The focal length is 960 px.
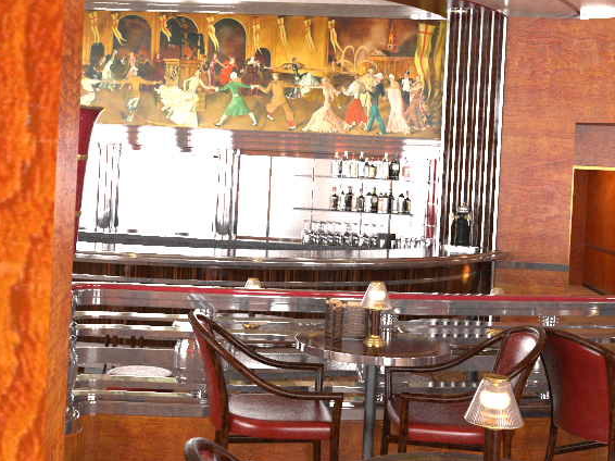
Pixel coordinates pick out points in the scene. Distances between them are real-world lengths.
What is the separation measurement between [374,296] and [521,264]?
23.0ft

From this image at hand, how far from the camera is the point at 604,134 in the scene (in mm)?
10950

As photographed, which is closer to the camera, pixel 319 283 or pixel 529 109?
pixel 319 283

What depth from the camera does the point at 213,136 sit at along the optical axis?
10957 mm

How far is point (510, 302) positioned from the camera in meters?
4.57

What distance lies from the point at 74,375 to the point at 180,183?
7.50 meters

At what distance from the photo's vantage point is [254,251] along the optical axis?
8.70 meters

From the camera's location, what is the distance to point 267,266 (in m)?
8.26

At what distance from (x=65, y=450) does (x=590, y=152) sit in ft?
27.7

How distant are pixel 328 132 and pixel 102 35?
2.86 m

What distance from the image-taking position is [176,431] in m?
4.19

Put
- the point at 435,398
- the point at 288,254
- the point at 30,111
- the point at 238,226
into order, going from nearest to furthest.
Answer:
the point at 30,111 < the point at 435,398 < the point at 288,254 < the point at 238,226

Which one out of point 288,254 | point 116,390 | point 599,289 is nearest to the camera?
point 116,390

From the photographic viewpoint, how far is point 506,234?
10.6m

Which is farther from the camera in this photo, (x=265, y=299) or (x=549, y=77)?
(x=549, y=77)

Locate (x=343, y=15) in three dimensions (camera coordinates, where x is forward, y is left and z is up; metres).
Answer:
(10.77, -0.41, 2.41)

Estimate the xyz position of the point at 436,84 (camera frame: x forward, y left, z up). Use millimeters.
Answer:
(10838, -1435, 1637)

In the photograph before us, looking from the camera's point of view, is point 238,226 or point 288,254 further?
point 238,226

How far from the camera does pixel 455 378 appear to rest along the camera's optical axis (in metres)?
8.87

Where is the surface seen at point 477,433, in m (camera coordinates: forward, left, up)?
(3.83, -0.65, -0.78)

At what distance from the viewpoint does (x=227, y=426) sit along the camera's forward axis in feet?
12.3

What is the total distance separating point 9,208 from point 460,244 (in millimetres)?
9239

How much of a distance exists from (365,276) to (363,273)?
0.04 m
